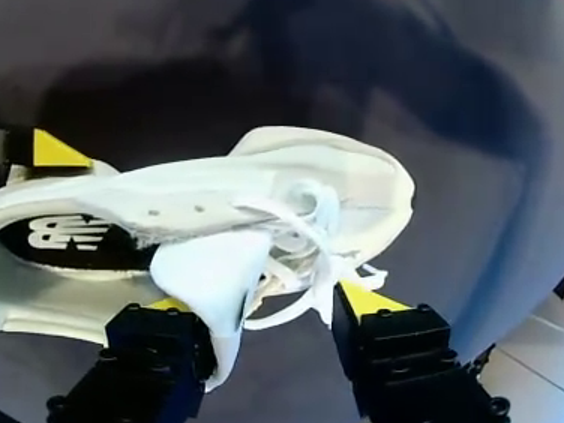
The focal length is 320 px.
1. Say the depth of the spot at pixel column 176, row 150. Use inches.
~7.7 inches
2. What's the camera depth reading for the spot at pixel column 344, row 36? Use inches.
~8.3 inches
3. Can you estimate how far the spot at pixel column 228, row 119 is from the spot at pixel column 474, row 147? Use inches.
~10.4 inches
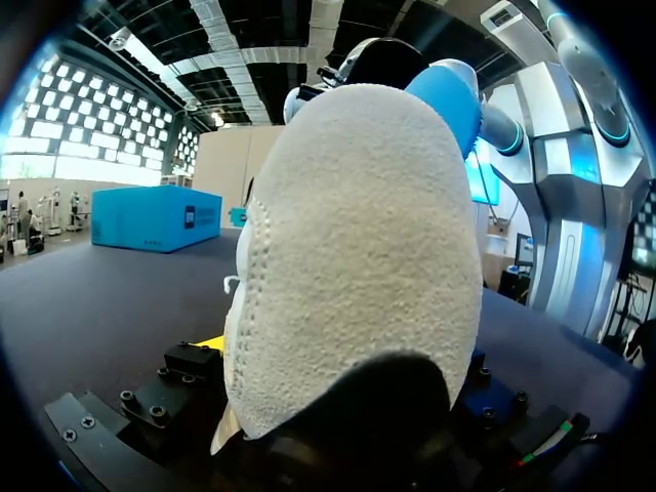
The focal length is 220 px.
4. Say the depth of the white shoe located at column 358, row 257. Use inches.
~1.9 inches
5. What's the camera depth reading for the spot at pixel column 510, row 240? Use inches.
~88.9 inches
6. Can you estimate how far the white shoe located at column 358, row 257 is from the spot at pixel column 371, row 329? Use inches.
~0.7 inches
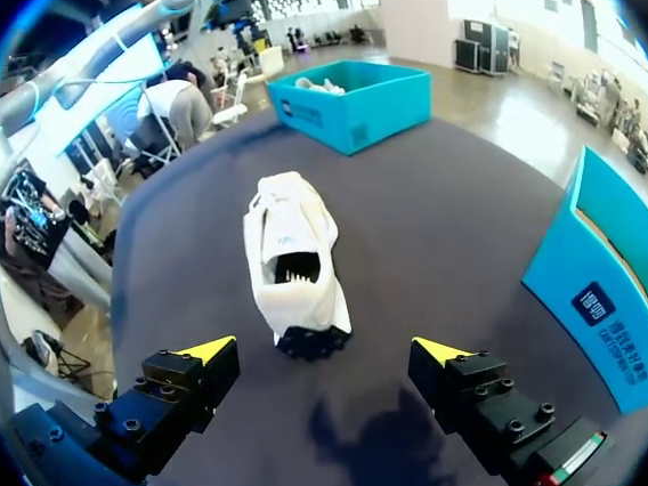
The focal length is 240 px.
7. Say the depth of the shoe located at column 291, row 259. Use inches.
~11.6 inches
8. What's the camera depth reading for the dark table located at column 446, row 235? Use inches.
~12.9 inches
9. Can you estimate how far the dark table located at column 446, row 235 is from the shoe located at column 291, row 259? Use inches.
~9.0 inches
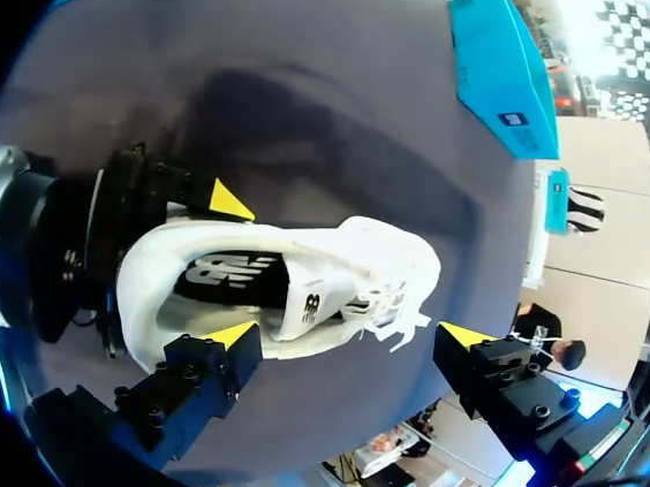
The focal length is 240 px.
10. Say the depth of the dark insole located at column 223, row 279. Use inches.
~6.0 inches
11. What's the camera depth reading for the sneaker located at column 281, row 289? Use inches.
~7.1 inches
12. Can you estimate how far the dark insole located at column 223, row 279 is from the sneaker located at column 281, row 289? Use inches.
~1.8 inches
